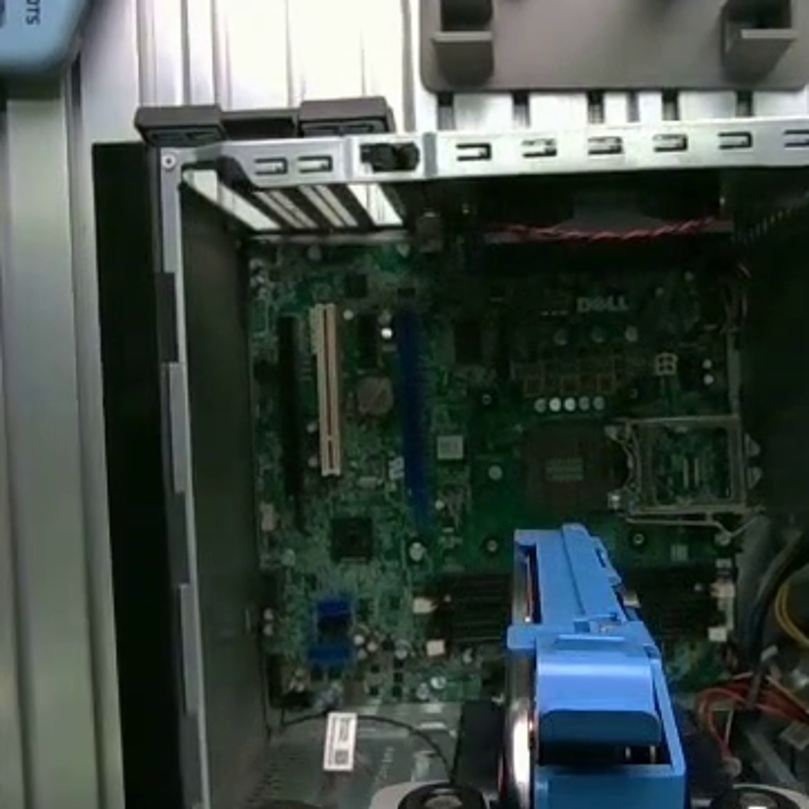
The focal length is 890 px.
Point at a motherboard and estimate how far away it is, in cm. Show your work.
Pixel: (452, 405)
Edges: (258, 475), (752, 453)
Size in the image = √((752 - 258)² + (475 - 453)²) = 494 px
Real size ≈ 24.7 cm
Depth = focal length × real size / size in the image = 890 × 24.7 / 494 = 44.5 cm
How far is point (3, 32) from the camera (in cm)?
43.1
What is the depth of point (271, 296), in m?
0.448
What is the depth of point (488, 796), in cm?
11.6
